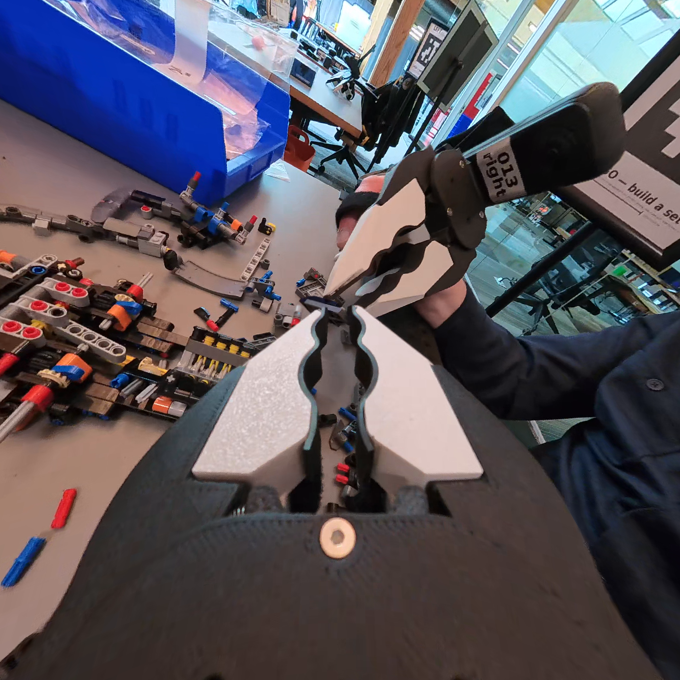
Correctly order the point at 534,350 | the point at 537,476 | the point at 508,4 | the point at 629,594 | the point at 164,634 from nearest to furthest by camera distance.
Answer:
1. the point at 164,634
2. the point at 537,476
3. the point at 629,594
4. the point at 534,350
5. the point at 508,4

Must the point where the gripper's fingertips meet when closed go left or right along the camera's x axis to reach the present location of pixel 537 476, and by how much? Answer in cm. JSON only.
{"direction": "right", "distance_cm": 4.3}

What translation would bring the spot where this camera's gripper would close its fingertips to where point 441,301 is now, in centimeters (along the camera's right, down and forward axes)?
(12.5, -3.2, 19.8)

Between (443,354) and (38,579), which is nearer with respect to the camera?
(38,579)

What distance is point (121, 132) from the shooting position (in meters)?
0.276

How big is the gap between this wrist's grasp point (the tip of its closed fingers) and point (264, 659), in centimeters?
12.8

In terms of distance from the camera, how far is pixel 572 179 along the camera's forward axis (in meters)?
0.167

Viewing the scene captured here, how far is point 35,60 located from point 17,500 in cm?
35.6

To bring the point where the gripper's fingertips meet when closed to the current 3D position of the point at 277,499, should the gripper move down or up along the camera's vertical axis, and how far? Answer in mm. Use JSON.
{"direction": "down", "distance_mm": 48}

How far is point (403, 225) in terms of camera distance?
0.181 meters

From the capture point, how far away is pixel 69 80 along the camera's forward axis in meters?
0.253

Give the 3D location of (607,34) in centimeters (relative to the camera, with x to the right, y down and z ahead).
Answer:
(270.0, -308.3, 288.2)

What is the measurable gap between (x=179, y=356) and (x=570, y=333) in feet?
12.025

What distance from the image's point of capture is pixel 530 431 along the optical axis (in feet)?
1.580

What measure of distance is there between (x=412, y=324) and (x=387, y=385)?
26.8 centimetres

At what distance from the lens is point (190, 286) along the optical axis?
24.5 centimetres

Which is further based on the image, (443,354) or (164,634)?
(443,354)

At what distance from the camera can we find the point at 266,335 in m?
0.247

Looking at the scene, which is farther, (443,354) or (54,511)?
(443,354)

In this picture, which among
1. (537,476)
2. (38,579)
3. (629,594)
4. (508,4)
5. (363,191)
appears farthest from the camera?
(508,4)

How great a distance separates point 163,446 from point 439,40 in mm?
2775

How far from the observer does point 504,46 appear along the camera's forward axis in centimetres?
360.1

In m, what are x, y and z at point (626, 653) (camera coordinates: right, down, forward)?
(0.041, 0.045, 0.041)

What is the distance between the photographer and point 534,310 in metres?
2.809

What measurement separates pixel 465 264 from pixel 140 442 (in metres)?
0.245

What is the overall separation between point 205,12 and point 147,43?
0.087 meters

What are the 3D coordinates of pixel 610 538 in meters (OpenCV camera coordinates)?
(0.244, 0.179, 0.257)
